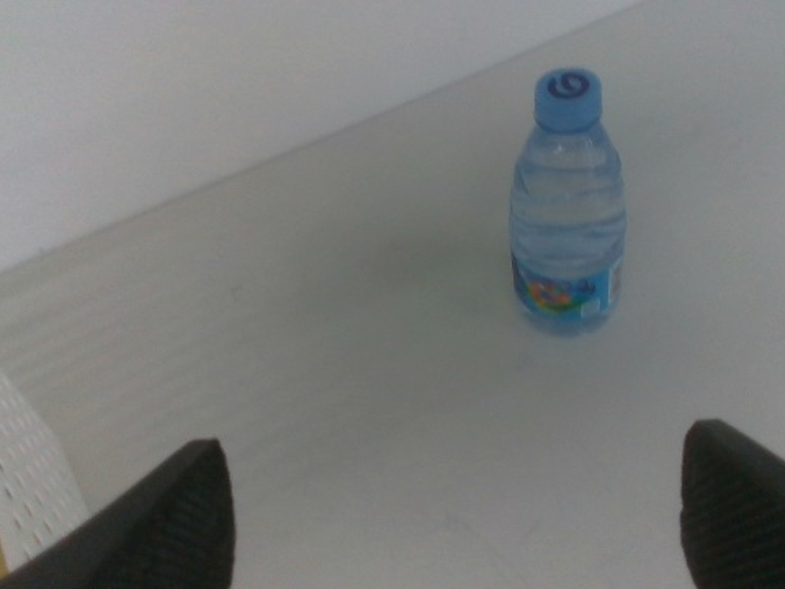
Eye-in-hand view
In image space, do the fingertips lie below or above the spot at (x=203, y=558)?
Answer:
The fingertips appear above the spot at (x=203, y=558) in the 2D image.
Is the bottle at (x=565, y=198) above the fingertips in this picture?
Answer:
Yes.
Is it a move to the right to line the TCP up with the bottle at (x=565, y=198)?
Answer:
Yes.
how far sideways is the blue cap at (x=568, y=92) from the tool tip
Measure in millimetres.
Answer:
Something like 58 millimetres to the right.
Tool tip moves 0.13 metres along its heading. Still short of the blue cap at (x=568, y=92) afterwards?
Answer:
Yes.
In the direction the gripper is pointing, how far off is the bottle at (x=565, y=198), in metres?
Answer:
0.28 metres more.
